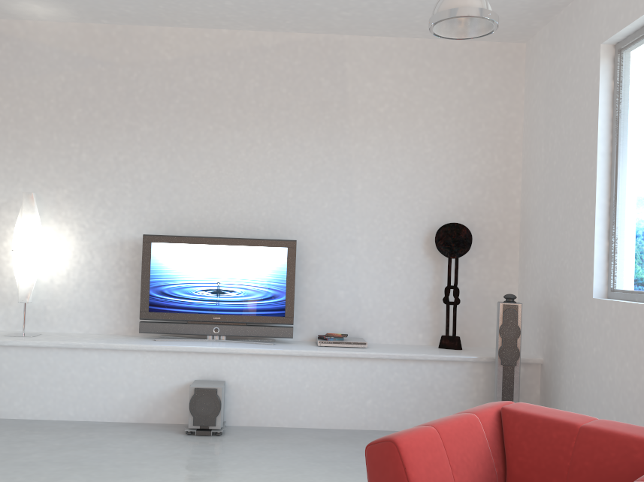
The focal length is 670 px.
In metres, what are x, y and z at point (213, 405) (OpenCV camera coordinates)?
(-0.85, 1.27, 5.12)

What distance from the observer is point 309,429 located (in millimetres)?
5478

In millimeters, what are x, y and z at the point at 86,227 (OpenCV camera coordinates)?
(-2154, -120, 6036)

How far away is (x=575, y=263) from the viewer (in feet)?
16.6

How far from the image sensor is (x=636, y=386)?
4129mm

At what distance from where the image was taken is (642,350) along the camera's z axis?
4090mm

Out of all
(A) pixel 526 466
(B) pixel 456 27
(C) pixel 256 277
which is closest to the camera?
(A) pixel 526 466

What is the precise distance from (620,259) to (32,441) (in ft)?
14.3

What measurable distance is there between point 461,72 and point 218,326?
3241mm

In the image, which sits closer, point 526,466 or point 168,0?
point 526,466

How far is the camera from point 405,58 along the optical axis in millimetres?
6258

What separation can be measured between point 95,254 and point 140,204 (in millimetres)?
612

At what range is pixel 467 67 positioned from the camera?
6289 mm

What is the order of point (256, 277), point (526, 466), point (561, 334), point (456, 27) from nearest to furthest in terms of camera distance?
point (526, 466) < point (456, 27) < point (561, 334) < point (256, 277)

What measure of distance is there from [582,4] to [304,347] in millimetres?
3465

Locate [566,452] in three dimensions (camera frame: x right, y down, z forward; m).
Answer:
(1.03, 0.89, 2.83)

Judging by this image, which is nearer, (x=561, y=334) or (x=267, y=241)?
(x=561, y=334)

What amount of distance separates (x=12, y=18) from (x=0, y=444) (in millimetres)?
3778

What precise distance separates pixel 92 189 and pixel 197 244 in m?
1.14

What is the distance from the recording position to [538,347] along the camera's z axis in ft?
18.7

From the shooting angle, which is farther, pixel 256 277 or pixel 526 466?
pixel 256 277

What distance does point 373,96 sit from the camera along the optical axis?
6.23 m

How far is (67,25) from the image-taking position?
6.08m
